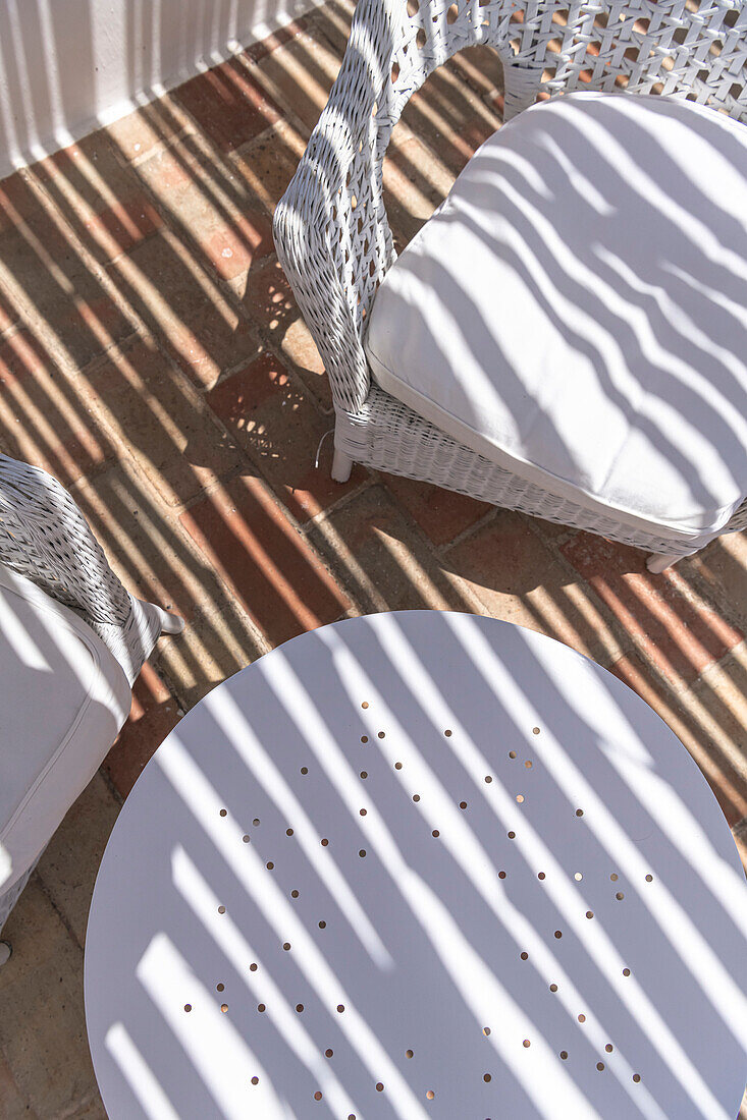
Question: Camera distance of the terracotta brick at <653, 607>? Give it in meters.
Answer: About 1.90 m

